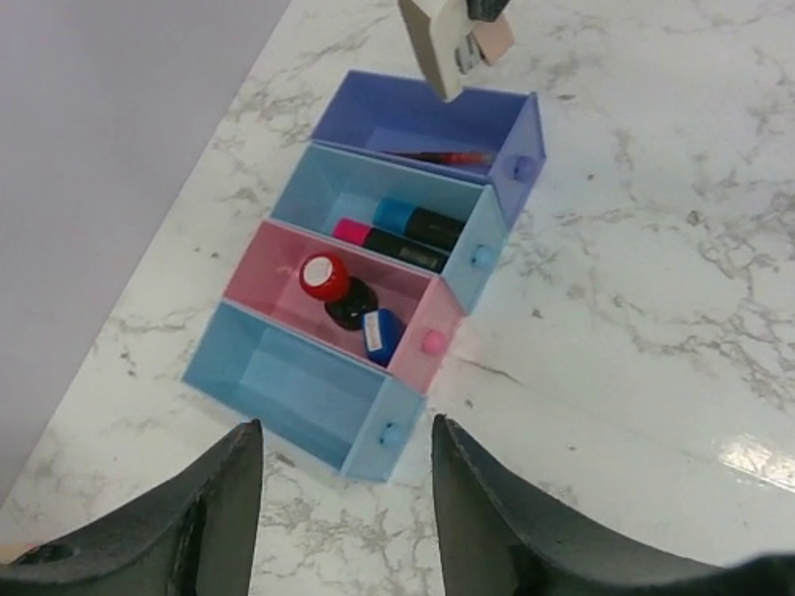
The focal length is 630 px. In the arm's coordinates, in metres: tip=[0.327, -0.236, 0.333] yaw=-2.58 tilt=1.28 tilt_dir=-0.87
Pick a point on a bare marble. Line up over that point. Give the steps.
Bare marble: at (652, 356)
Going straight down, the gripper lands at: (552, 535)
Gap right in the picture ≈ 0.080 m
Gap up in the picture ≈ 0.115 m
Picture right, in the arm's axes = (cos(yaw), sin(yaw)) = (cos(-2.58), sin(-2.58)) = (-0.846, -0.533)
Picture up, in the arm's axes = (-sin(yaw), cos(yaw)) = (0.533, -0.846)
Move = gap right × picture right + gap up × picture up = 0.080 × (-0.846, -0.533) + 0.115 × (0.533, -0.846) = (-0.006, -0.140) m
New position = tip + move = (0.327, -0.236) + (-0.006, -0.140) = (0.321, -0.376) m
Distance to move = √((-0.006)² + (-0.140)²) = 0.140 m
Lined up already (within 0.02 m)? 0.140 ≥ 0.02, so no
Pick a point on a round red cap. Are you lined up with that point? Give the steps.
Round red cap: at (323, 277)
Going straight down, the gripper lands at: (552, 535)
Gap right in the picture ≈ -0.128 m
Gap up in the picture ≈ 0.181 m
Picture right, in the arm's axes = (cos(yaw), sin(yaw)) = (cos(-2.58), sin(-2.58)) = (-0.846, -0.533)
Picture up, in the arm's axes = (-sin(yaw), cos(yaw)) = (0.533, -0.846)
Move = gap right × picture right + gap up × picture up = -0.128 × (-0.846, -0.533) + 0.181 × (0.533, -0.846) = (0.205, -0.085) m
New position = tip + move = (0.327, -0.236) + (0.205, -0.085) = (0.532, -0.321) m
Distance to move = √(0.205² + (-0.085)²) = 0.222 m
Lined up (within 0.02 m)? 0.222 ≥ 0.02, so no
